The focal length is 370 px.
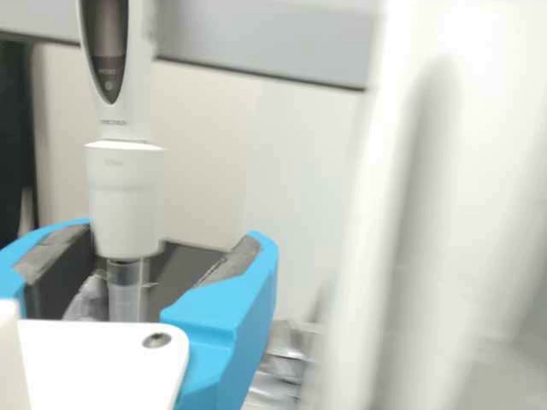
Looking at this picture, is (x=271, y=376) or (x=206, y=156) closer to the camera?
(x=271, y=376)

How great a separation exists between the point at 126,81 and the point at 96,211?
0.061 metres

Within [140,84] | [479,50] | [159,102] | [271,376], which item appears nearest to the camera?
[140,84]

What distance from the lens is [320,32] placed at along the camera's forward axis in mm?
191

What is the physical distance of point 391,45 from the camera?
18.8 centimetres

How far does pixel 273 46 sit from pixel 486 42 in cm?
11.1

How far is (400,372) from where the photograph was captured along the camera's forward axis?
253 millimetres

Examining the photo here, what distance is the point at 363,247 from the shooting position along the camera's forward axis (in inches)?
7.61

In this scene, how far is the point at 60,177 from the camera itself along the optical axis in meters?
0.950

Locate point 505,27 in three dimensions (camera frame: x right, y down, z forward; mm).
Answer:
(113, -88, 187)

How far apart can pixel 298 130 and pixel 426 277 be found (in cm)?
19.9

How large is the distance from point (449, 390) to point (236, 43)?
9.07 inches

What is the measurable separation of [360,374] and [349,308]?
0.036 metres

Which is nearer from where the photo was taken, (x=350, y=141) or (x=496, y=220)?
(x=496, y=220)

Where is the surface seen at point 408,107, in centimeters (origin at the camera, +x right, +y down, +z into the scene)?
(6.7, -4.9, 18.9)

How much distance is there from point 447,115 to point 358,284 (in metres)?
0.111

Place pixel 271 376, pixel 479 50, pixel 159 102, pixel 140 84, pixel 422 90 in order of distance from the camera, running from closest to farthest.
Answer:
pixel 140 84 < pixel 479 50 < pixel 422 90 < pixel 271 376 < pixel 159 102

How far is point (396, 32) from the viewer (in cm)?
18.8

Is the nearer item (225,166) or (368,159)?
(368,159)

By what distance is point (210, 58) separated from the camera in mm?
196

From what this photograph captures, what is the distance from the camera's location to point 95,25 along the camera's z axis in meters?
0.161

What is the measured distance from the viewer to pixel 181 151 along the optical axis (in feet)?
2.907

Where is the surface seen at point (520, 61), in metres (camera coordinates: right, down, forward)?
(0.117, -0.069, 0.181)
